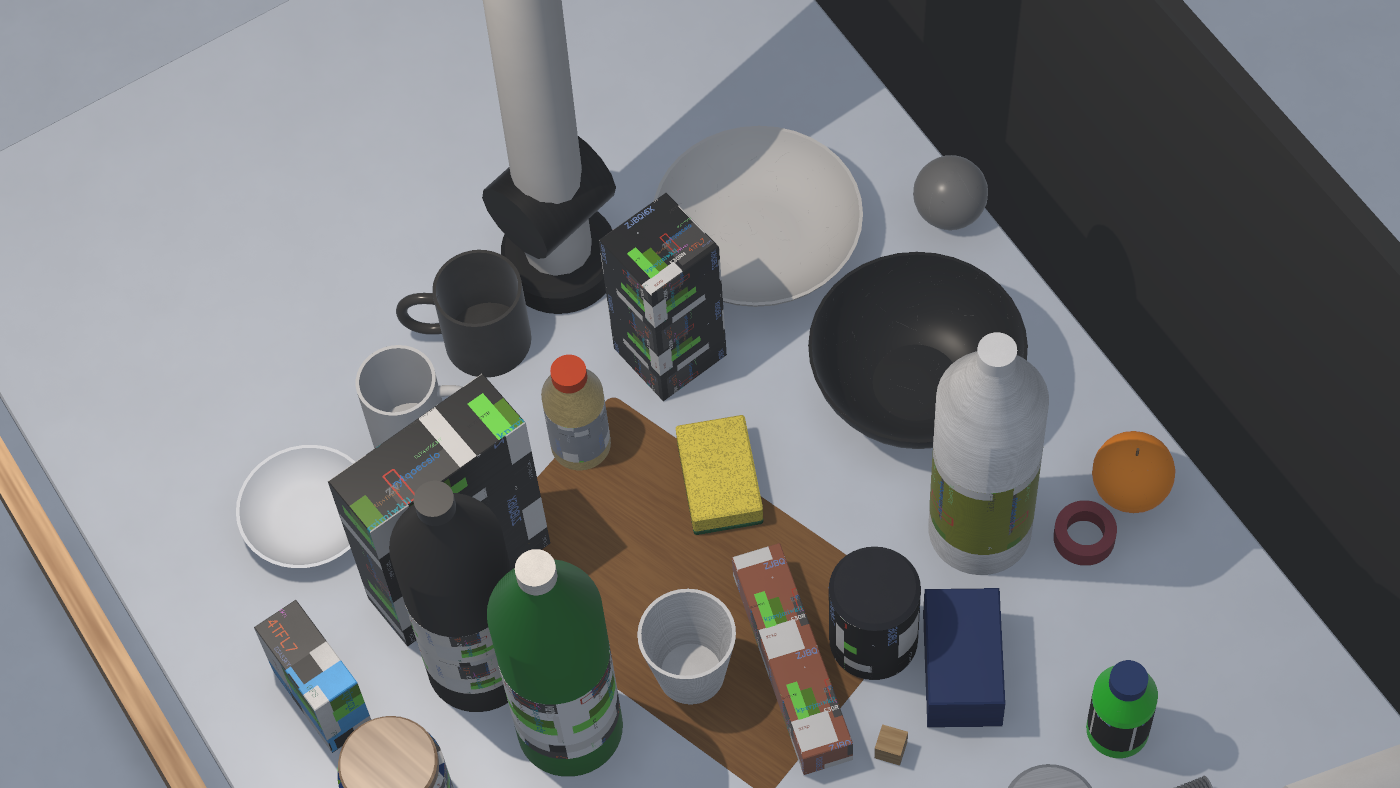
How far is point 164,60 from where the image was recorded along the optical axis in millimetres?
3612

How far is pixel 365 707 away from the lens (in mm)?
2374

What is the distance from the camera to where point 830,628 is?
7.817 ft

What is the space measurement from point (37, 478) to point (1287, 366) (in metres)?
1.482

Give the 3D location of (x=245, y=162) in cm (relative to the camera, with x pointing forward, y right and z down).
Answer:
(268.1, -42.0, -21.4)

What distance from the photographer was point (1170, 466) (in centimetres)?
243.6

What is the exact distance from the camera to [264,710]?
2.420 meters

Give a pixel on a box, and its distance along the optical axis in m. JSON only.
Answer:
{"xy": [456, 456], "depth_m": 2.274}

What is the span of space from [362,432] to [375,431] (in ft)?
0.230

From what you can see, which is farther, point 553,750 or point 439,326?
point 439,326

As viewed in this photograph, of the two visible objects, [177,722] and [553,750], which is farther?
[177,722]

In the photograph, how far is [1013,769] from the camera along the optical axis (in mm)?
2367

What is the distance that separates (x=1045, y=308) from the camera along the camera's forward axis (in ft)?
8.436

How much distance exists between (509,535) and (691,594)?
16.6 cm

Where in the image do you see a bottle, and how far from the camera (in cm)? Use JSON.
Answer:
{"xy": [556, 664], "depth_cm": 217.8}

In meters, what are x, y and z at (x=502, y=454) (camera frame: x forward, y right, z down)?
(2.300, -0.156, 0.048)

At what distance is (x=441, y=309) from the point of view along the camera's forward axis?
2492 mm

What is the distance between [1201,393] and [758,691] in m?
0.662
